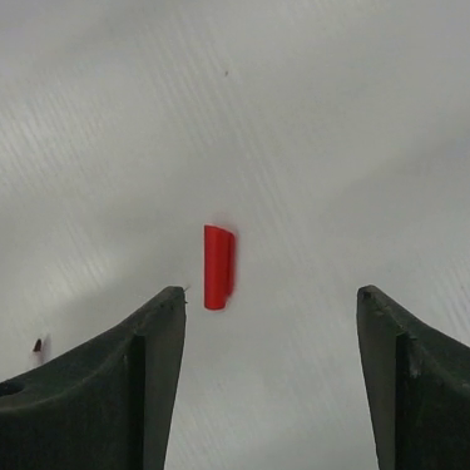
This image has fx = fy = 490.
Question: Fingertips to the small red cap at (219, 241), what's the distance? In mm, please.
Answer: 93 millimetres

